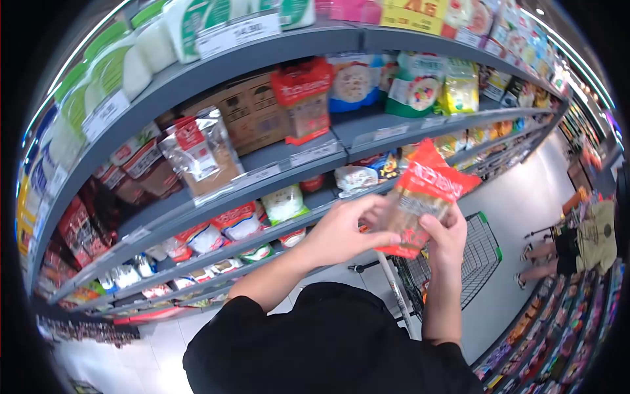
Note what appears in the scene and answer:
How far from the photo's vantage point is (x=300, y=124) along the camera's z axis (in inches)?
15.50

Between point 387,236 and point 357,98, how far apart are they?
0.367 metres

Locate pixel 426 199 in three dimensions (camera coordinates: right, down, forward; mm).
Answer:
(147, -16, 264)

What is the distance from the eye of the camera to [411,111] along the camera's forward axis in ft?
1.590

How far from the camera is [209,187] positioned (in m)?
0.371

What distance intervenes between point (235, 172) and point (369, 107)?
0.401 meters

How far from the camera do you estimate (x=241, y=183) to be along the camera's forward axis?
0.380m

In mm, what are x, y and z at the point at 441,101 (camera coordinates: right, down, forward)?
(361, -336, 475)

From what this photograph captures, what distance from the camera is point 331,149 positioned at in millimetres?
407

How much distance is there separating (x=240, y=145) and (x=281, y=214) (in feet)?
0.898

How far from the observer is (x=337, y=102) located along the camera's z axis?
1.508ft

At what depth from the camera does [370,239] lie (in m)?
0.285

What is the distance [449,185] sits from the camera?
0.247 m

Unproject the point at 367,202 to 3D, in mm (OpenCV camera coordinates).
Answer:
(63, -12, 292)

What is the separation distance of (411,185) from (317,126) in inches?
10.46

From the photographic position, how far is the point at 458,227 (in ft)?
0.906

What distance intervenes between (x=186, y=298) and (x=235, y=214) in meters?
1.049
